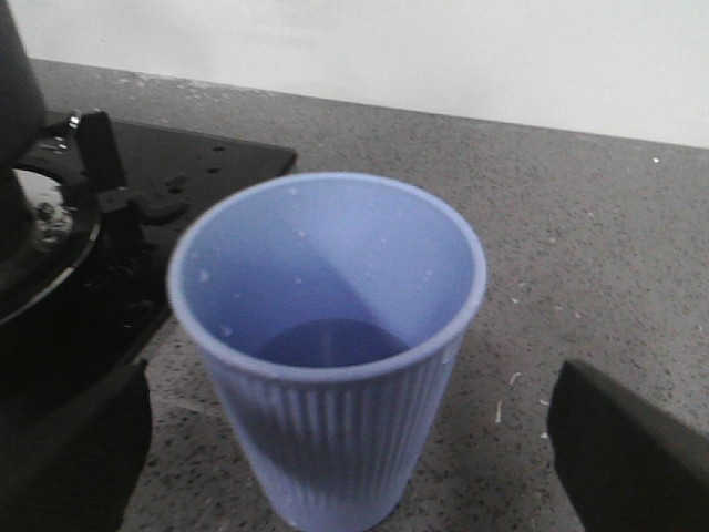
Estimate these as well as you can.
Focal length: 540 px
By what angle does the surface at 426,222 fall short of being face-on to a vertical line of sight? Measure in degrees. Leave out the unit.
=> 73
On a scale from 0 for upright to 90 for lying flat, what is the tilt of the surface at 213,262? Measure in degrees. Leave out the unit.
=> 14
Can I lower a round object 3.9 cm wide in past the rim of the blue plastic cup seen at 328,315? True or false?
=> true
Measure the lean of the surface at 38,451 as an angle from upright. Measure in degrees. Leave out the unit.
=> 63
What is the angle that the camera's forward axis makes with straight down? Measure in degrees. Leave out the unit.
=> 49
